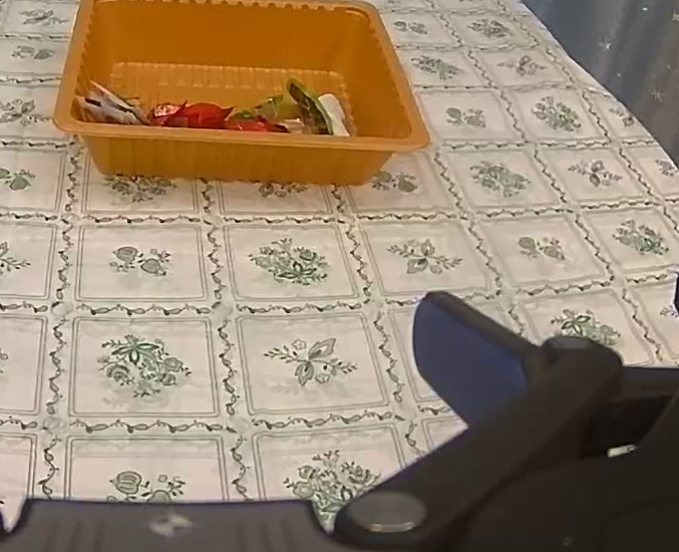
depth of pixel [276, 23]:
65 centimeters
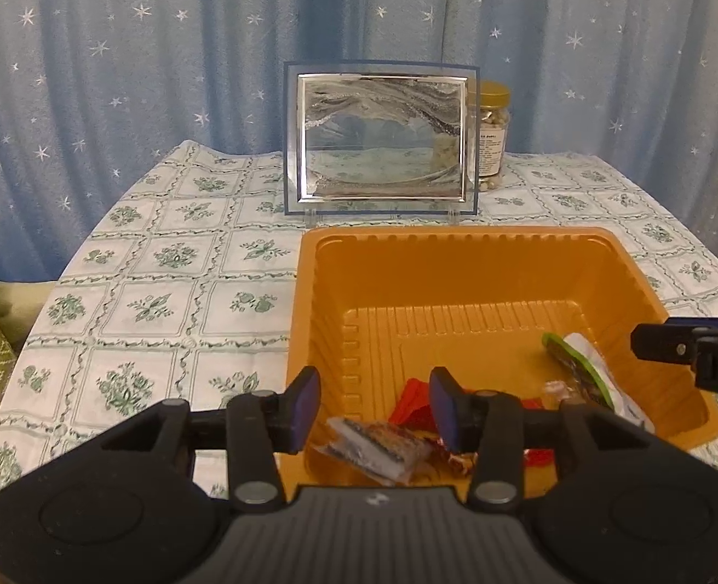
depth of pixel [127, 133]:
59 centimeters
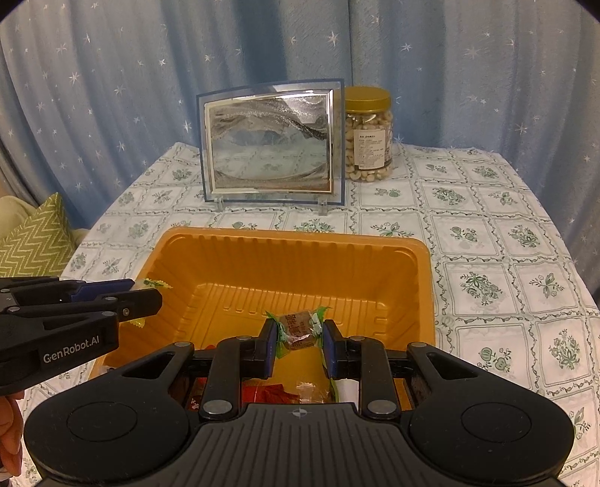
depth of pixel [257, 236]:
26 centimeters
